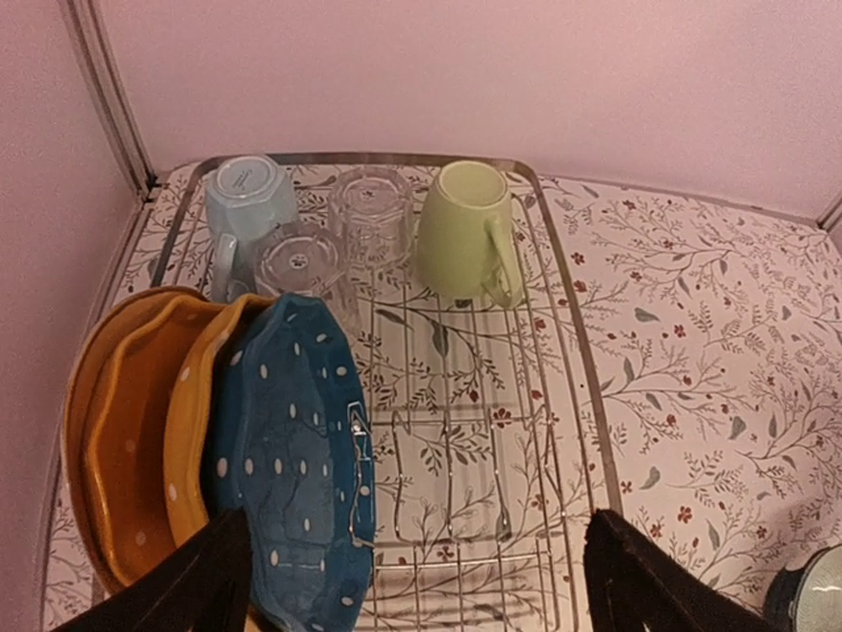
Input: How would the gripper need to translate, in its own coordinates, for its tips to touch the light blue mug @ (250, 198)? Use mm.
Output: 121 mm to the left, 30 mm up and 245 mm forward.
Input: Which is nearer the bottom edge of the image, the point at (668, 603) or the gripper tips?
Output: The point at (668, 603).
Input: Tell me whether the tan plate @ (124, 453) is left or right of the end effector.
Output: Left.
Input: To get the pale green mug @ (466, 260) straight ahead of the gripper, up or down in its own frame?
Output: Down.
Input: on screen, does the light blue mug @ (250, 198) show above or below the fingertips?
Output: Above.
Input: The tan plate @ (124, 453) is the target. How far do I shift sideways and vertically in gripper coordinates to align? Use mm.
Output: 131 mm to the left and 41 mm down.
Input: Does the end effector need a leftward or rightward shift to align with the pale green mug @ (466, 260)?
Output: Right.
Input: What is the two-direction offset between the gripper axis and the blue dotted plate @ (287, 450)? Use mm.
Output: 68 mm to the left and 75 mm down.
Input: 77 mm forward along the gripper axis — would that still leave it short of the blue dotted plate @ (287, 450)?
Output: Yes.
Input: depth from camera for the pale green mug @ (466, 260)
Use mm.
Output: ~355 mm.
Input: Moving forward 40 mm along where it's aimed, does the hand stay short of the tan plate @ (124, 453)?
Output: Yes.
